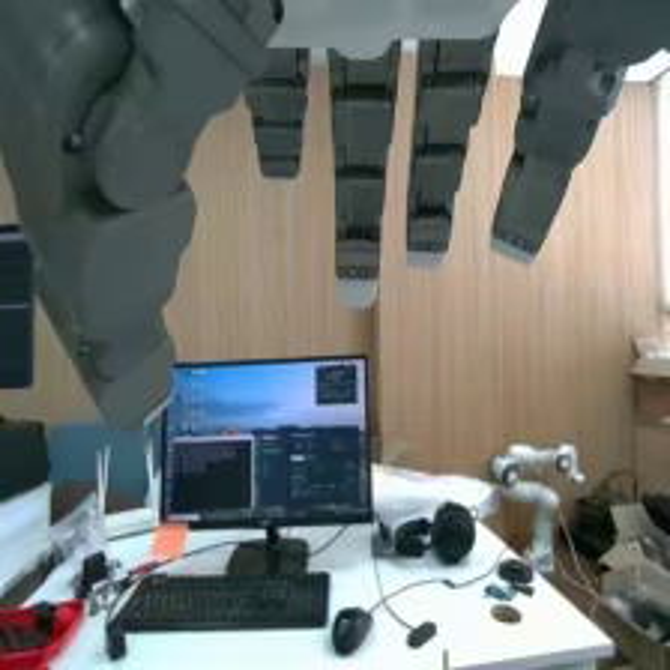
Point [210, 180] sits deeper in the scene than point [240, 363], by 1.65 m.
Between point [91, 620] and point [459, 402], the one lying at greater depth is point [459, 402].
The scene depth at point [647, 252] is 3.03 m.
From the look of it, point [210, 351] is 2.72 m from the camera.
In the real scene, point [210, 180] and point [91, 620] are separated by 2.27 m, point to point.
